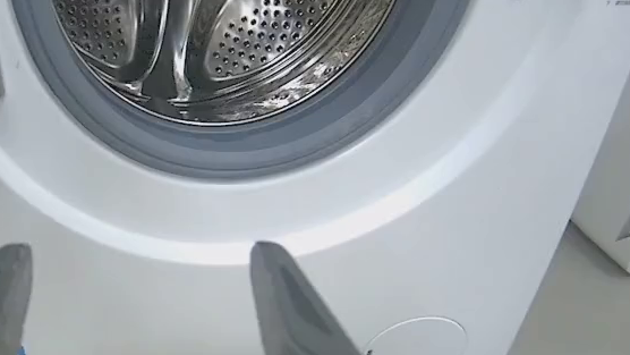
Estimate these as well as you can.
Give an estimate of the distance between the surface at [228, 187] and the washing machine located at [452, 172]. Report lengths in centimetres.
It's about 19 cm.
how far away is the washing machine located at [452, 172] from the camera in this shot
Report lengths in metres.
Estimated at 0.53 m.
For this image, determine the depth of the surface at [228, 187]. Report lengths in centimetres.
49 cm, roughly.
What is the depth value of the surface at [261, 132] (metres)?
0.50 m.
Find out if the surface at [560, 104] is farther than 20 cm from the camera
yes
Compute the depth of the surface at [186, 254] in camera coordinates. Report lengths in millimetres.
The depth is 501 mm.
